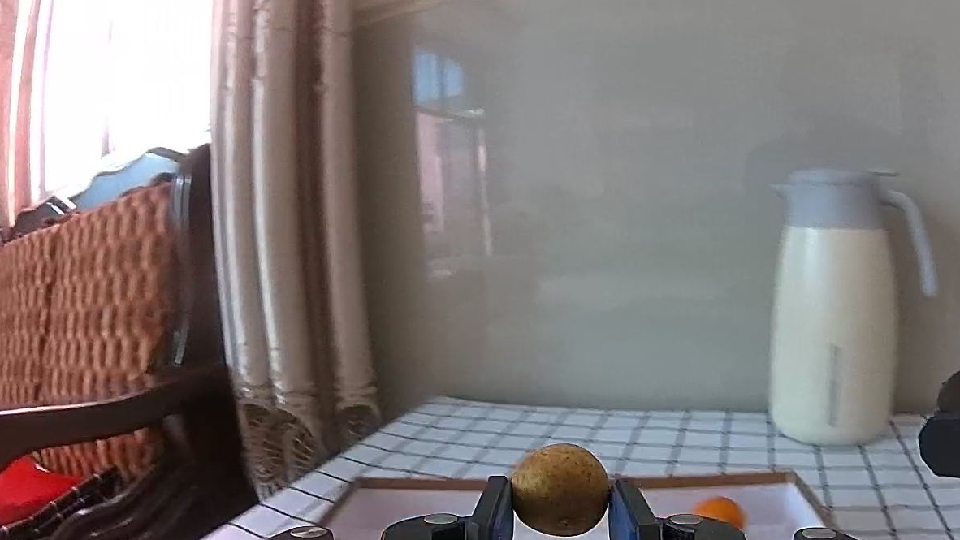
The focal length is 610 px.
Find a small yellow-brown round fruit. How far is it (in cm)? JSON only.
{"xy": [560, 484], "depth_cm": 14.3}
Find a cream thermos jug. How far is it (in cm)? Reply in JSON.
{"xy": [836, 287], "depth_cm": 54.0}
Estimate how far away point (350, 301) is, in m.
0.767
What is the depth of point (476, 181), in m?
0.761
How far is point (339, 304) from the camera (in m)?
0.756
